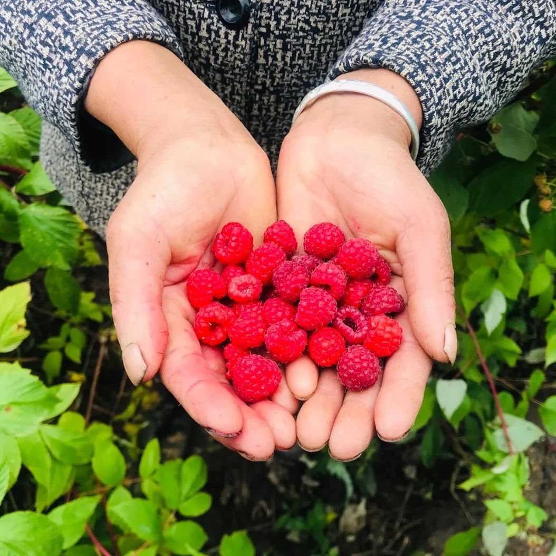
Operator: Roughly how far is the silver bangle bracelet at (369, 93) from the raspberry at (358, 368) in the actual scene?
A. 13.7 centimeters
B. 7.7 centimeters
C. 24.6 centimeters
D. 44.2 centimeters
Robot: A
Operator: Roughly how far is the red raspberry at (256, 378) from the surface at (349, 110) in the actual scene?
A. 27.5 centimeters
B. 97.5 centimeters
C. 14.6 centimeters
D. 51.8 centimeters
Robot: C
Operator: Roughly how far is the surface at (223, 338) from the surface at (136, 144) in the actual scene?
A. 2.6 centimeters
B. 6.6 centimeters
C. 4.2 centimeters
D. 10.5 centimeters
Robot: D
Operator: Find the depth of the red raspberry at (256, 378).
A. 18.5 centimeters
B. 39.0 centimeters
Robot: B
